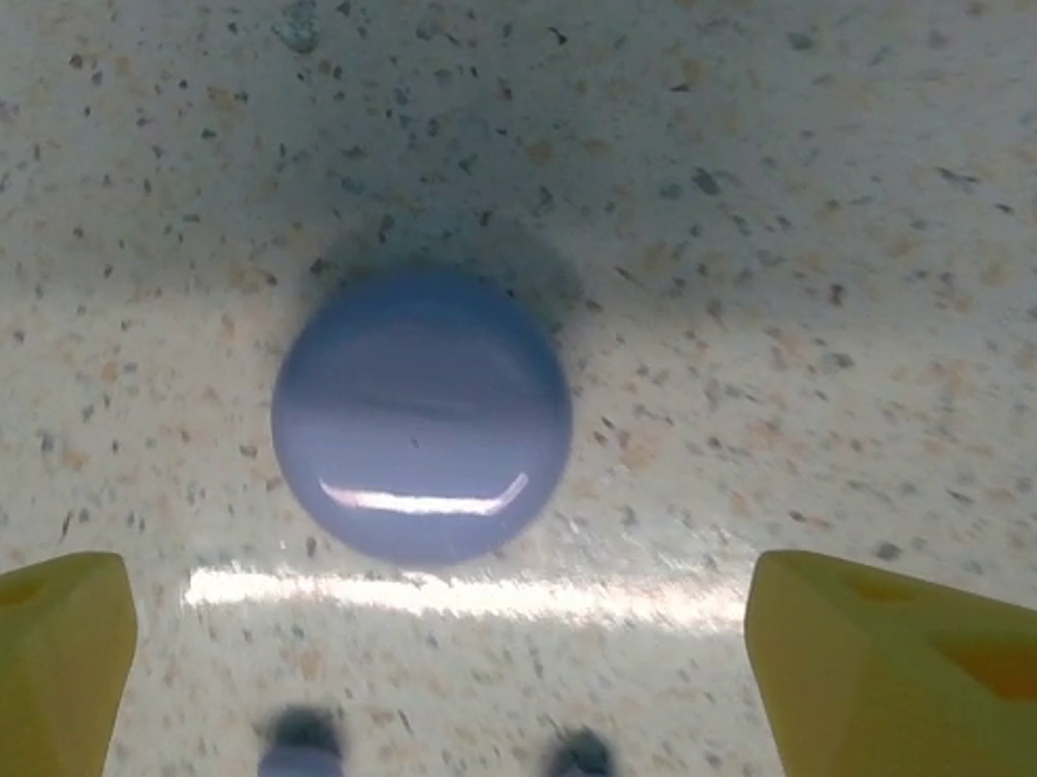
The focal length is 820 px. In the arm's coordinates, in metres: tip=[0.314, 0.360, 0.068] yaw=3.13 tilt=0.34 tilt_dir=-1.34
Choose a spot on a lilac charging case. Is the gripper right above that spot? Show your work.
Lilac charging case: pixel (420, 417)
Spot straight below the gripper: (457, 477)
Gap right in the picture: about -0.005 m
Gap up in the picture: about 0.010 m
Picture right, in the arm's axes = (cos(yaw), sin(yaw)) = (cos(3.13), sin(3.13)) = (-1.000, 0.012)
Picture up, in the arm's axes = (-sin(yaw), cos(yaw)) = (-0.012, -1.000)
Move = gap right * picture right + gap up * picture up = -0.005 * (-1.000, 0.012) + 0.010 * (-0.012, -1.000) = (0.005, -0.010) m
Goal = tip + move = (0.314, 0.360) + (0.005, -0.010) = (0.319, 0.350) m
Length of the move = sqrt(0.005^2 + (-0.010)^2) = 0.011 m
Lined up (within 0.02 m)? 0.011 < 0.02, so yes
